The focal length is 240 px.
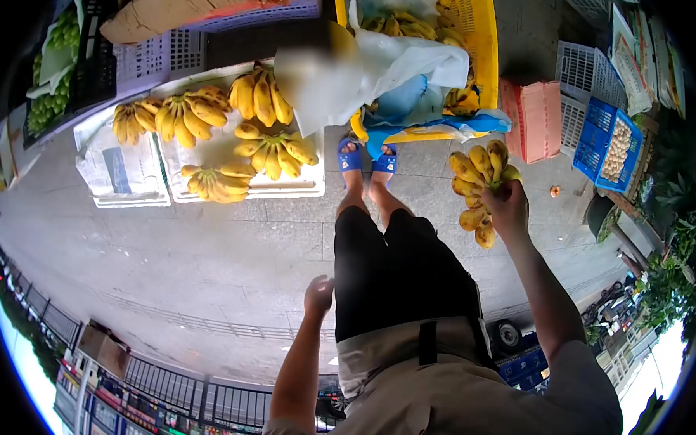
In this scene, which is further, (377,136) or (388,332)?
(377,136)

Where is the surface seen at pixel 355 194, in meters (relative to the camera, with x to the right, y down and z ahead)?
(0.030, -0.088, 0.924)

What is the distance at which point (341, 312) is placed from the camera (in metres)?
0.516

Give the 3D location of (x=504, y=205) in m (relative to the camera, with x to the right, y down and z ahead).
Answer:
(0.281, -0.022, 0.365)

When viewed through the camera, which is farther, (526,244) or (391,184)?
(391,184)

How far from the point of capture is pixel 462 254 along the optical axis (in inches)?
56.81

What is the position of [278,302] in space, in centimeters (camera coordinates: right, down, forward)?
(-50.6, 61.4, 160.6)

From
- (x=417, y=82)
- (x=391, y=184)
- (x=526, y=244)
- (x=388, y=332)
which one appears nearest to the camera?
(x=526, y=244)

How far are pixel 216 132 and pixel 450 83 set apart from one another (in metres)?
0.724

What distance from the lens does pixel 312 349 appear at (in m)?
0.483

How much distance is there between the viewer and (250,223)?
120.5cm

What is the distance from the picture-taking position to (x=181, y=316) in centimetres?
169.4

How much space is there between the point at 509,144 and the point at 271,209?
1251 mm

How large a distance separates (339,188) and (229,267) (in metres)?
0.888

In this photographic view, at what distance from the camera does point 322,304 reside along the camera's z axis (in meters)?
0.594

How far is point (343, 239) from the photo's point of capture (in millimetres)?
616

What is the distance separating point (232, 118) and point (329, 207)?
66.7 cm

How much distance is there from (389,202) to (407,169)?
0.948 ft

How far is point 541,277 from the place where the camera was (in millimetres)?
317

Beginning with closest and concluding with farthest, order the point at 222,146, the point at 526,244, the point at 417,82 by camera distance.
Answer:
the point at 526,244, the point at 417,82, the point at 222,146

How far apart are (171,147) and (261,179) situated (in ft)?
1.178

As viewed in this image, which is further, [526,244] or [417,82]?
[417,82]

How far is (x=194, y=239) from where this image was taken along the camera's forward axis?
125.8 centimetres
